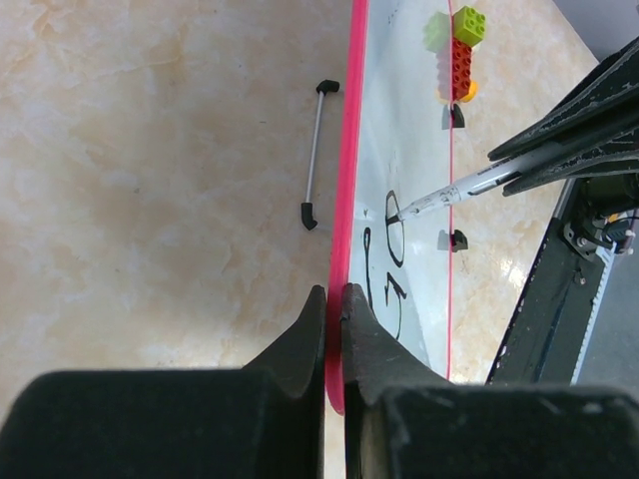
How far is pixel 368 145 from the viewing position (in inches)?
6.99

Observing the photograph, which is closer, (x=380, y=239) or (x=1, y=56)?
(x=380, y=239)

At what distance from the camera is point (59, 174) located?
0.324 meters

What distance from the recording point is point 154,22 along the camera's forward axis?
14.70 inches

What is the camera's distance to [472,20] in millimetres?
471

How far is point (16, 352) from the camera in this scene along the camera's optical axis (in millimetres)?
295

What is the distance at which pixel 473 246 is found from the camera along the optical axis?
496mm

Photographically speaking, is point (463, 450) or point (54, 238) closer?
point (463, 450)

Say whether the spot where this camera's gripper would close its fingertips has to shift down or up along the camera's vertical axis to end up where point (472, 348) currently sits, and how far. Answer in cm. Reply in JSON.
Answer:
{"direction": "down", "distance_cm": 10.2}

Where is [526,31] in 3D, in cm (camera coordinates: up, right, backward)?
(30.4, 30.3, -61.3)

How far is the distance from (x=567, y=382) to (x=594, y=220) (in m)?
0.231

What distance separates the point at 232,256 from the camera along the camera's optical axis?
1.213 ft

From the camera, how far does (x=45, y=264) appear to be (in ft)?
1.019

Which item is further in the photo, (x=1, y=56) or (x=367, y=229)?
(x=1, y=56)

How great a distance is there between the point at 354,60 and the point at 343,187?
0.174 feet

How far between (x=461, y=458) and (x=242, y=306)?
1.138 feet

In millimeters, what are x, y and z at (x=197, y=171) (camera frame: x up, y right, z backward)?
(58, -103, -369)

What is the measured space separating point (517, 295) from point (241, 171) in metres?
0.362

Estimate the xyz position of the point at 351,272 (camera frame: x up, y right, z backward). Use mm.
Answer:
(-12, 12, -155)

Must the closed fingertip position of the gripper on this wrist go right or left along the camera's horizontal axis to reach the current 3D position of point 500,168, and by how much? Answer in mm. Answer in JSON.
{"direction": "right", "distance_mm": 73}

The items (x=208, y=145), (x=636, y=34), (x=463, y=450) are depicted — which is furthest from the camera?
(x=636, y=34)

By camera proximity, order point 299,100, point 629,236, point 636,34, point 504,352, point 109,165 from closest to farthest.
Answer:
point 109,165 → point 299,100 → point 504,352 → point 629,236 → point 636,34

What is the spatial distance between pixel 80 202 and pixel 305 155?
195 millimetres

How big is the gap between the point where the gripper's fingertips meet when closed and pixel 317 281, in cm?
25.2

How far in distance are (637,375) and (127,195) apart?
2.258 feet

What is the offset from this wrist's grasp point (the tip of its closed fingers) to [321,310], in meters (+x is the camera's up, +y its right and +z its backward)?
(0.000, -0.006, 0.032)

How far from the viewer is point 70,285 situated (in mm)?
315
